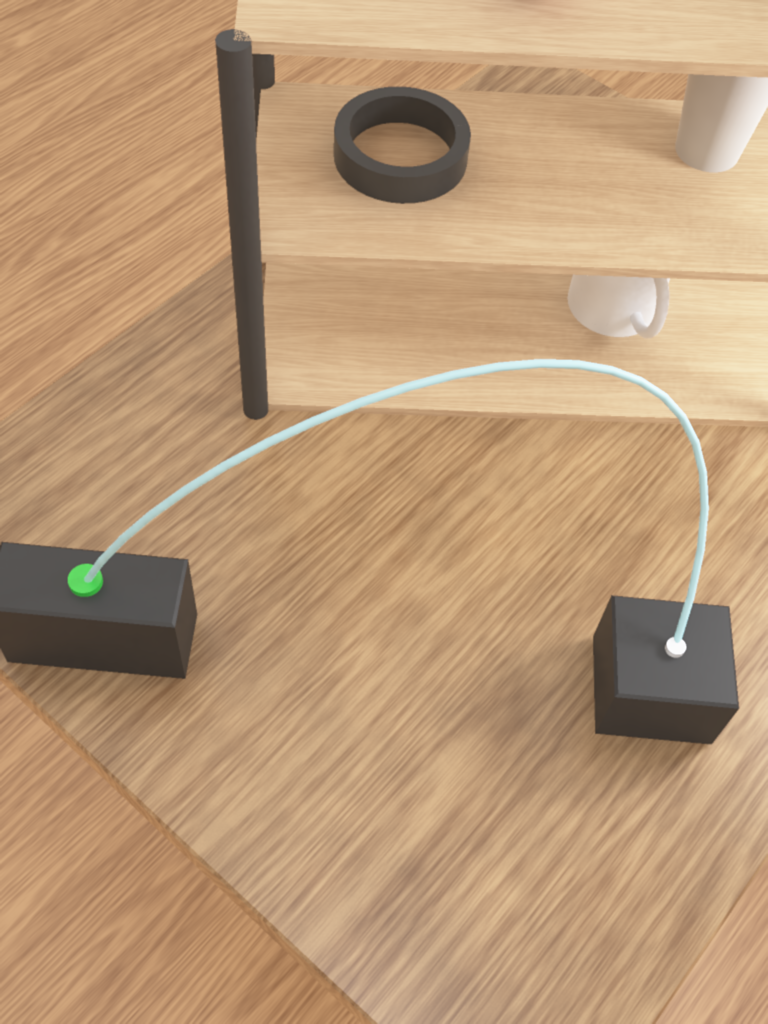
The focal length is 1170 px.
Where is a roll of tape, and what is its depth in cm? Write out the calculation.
Pixel: (401, 177)
Endpoints: (334, 145), (469, 145)
Span in pixels = 469 − 334 = 135 px
True span ≈ 9.6 cm
Depth = focal length × true span / span in pixels = 1170 × 9.6 / 135 = 83.2 cm
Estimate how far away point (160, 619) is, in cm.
74.2
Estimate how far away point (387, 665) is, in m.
0.82
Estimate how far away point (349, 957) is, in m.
0.71
